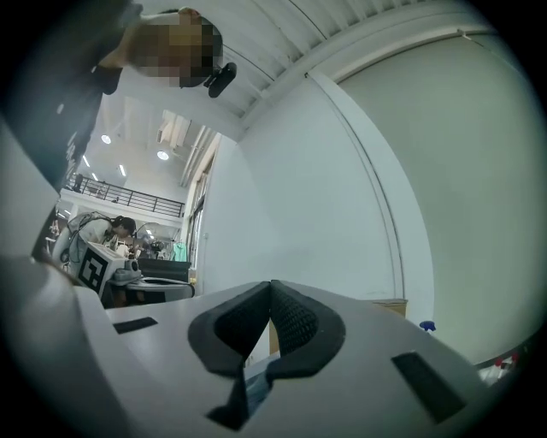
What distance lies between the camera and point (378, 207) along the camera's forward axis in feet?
1.287

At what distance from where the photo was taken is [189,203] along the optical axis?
5.452 meters

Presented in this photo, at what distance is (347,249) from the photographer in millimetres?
448

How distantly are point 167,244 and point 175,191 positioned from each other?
285.5 cm

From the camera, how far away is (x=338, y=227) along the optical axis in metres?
0.496

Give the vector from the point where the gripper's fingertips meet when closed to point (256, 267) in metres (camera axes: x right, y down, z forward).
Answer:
(-0.093, 0.284, 0.708)

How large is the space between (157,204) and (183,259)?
3677 millimetres

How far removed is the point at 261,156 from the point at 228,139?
1566 mm

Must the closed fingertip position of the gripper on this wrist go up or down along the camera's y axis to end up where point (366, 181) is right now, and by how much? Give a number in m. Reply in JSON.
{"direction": "up", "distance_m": 0.193}

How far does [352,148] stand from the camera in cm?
50.1

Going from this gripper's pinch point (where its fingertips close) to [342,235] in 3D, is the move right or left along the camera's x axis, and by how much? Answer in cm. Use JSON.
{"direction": "right", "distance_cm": 29.0}

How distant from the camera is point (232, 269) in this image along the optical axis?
3.459 feet

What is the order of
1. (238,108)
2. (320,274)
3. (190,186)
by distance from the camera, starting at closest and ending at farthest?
(320,274)
(238,108)
(190,186)

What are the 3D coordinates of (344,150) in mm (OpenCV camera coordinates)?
(347, -316, 531)

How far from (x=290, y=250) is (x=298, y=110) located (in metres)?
1.047

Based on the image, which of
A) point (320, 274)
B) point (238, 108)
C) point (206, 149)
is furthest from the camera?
point (206, 149)

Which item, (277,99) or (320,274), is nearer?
(320,274)

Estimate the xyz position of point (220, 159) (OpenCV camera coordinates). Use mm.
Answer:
(-994, -1094, 2244)

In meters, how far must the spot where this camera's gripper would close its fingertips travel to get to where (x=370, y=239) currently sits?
0.463

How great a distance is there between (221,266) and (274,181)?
0.994 m

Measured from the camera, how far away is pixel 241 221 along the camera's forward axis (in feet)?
3.577

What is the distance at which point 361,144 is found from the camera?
1.470ft

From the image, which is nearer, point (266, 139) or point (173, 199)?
point (266, 139)

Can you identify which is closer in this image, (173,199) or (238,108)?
(238,108)

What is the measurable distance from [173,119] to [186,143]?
1.217m

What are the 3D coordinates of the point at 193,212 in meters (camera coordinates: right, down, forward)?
(-3.096, -0.158, 4.611)

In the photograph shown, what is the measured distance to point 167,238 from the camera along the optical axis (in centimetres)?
588.0
